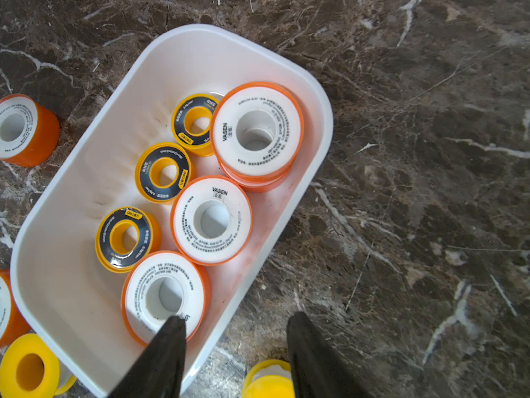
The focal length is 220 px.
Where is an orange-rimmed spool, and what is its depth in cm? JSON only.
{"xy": [258, 118], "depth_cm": 17.9}
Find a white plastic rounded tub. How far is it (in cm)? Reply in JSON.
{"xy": [198, 58], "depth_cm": 20.3}
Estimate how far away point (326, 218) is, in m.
0.203
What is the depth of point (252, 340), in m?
0.193
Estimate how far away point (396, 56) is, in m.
0.222
